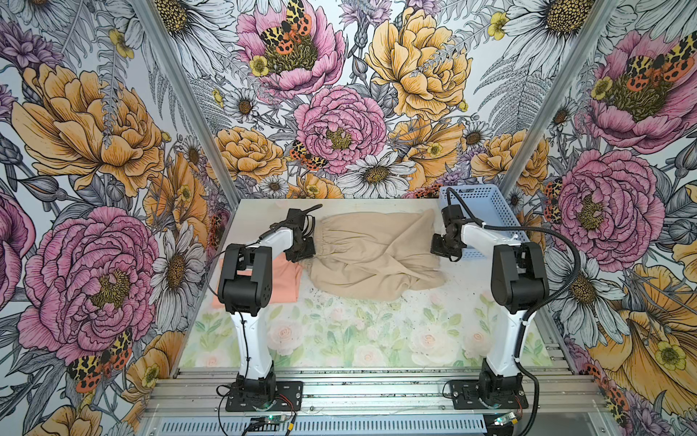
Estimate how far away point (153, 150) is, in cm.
76.9
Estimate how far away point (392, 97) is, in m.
0.93
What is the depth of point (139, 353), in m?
0.72
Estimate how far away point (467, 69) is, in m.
0.86
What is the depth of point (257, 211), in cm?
121.2
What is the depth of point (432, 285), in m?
0.97
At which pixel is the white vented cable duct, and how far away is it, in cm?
(324, 426), 71.8 cm
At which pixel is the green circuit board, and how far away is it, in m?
(274, 418), 0.722 m
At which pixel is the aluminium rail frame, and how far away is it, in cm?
(176, 391), 81.0 cm
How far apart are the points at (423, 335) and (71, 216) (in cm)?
91.2
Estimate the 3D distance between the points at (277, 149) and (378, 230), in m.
0.51
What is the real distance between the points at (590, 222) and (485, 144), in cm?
44.2
